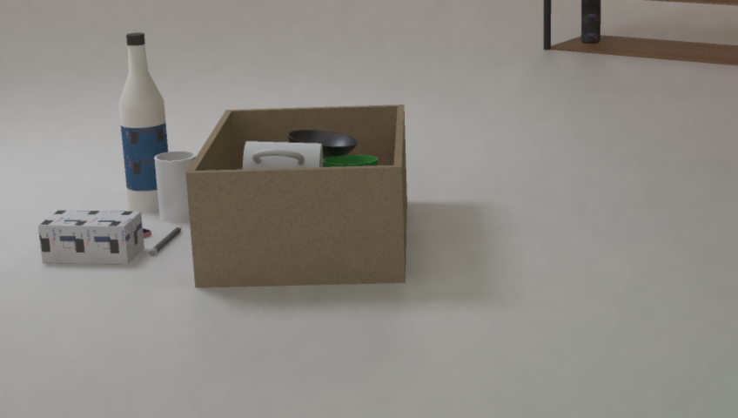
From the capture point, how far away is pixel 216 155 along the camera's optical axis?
2.012 meters

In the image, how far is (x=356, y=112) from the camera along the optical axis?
2.176m

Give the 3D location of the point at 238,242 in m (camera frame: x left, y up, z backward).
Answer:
(0.183, -0.047, -1.839)

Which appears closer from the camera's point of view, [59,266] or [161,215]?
[59,266]

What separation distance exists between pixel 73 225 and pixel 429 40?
198.5cm

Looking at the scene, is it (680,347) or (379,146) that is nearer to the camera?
(680,347)

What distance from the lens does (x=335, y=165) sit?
196.0 centimetres

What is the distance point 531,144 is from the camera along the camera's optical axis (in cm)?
257.9

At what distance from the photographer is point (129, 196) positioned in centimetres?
223.0

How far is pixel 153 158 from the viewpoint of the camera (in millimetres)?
2198

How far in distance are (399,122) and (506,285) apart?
0.367 metres

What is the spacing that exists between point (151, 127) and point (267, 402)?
820 millimetres

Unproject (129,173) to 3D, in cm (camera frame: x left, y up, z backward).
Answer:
(40.7, 6.0, -221.2)

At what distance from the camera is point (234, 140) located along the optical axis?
2198mm

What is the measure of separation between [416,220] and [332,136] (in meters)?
0.194

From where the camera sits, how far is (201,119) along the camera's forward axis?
290.0 cm

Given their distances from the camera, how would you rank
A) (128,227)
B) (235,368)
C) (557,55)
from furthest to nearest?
(557,55), (128,227), (235,368)
